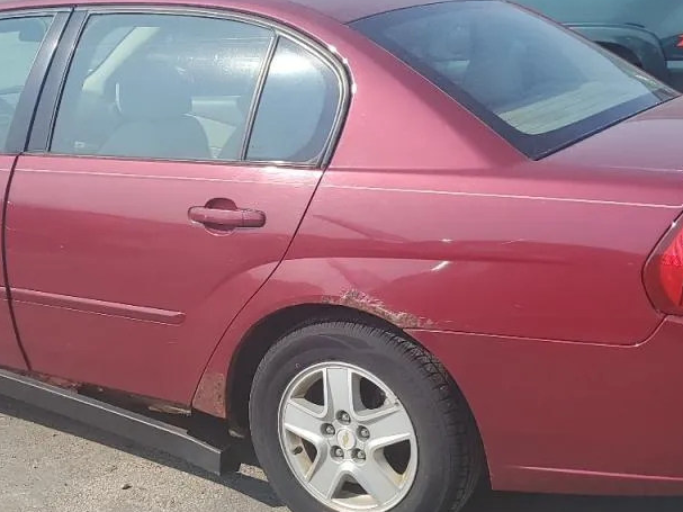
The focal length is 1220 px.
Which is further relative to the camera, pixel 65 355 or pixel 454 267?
pixel 65 355

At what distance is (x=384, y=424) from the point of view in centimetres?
347

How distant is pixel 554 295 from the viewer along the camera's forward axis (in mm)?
3138

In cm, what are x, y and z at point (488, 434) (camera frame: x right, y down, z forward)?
(40, 49, 334)

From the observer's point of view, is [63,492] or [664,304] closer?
[664,304]

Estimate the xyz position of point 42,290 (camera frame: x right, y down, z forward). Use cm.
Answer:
(-100, 12, 402)

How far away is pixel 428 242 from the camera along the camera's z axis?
328cm

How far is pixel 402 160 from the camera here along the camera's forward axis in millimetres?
3388

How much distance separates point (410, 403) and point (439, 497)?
283 mm

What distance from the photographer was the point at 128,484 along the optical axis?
4126 mm

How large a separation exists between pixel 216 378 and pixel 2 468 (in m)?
1.03

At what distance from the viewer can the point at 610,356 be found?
3.12m

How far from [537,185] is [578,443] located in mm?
687

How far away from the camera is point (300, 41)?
12.1ft

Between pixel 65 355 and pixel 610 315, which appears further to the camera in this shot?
pixel 65 355

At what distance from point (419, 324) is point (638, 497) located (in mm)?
1169

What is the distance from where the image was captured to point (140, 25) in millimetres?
4031

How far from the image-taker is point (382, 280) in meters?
3.34

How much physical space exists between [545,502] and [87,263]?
166 centimetres

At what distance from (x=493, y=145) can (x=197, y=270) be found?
0.96 metres

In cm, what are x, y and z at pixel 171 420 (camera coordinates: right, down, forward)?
(-61, 59, 432)
